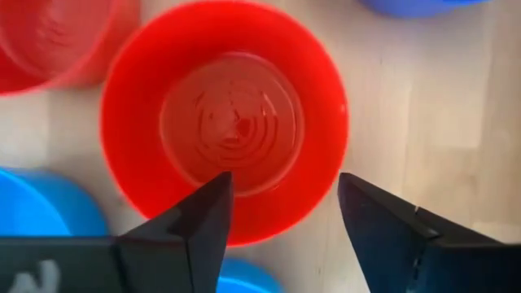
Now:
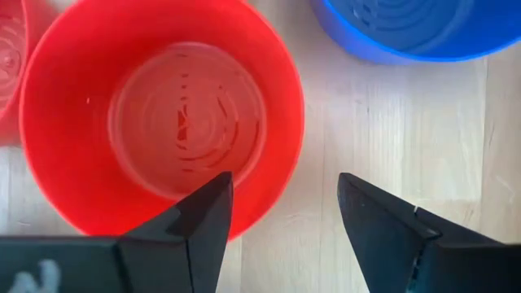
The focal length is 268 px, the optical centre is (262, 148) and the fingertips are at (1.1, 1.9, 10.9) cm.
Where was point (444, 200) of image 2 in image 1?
[447, 148]
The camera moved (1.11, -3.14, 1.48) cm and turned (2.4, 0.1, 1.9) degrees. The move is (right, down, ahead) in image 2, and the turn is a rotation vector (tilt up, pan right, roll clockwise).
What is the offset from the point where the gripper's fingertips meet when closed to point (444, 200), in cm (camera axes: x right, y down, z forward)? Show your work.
In image 1: (447, 148)
Lens distortion: small
Without the rotation = (447, 148) rotated by (-2.4, -0.1, -1.9) degrees = (446, 153)
Parallax in y = 153 - 200 = -47 px
Pixels from centre = 153 - 148 = 5 px
Depth = (focal length · move down - pixels from centre · move ahead) / parallax = (268 · (-3.14) - 5 · 1.48) / (-47) = (-841.52 - 7.4) / (-47) = -848.92 / (-47) = 18.1 cm
Right of the camera ≈ 12.5 cm
Down from the camera ≈ 3.6 cm
From the fingertips = (right, down, depth) - fingertips = (12.5, 3.6, 18.1) - (1.1, 1.9, 10.9) = (11.4, 1.7, 7.2) cm
Would the fingertips close on that exact spot? no
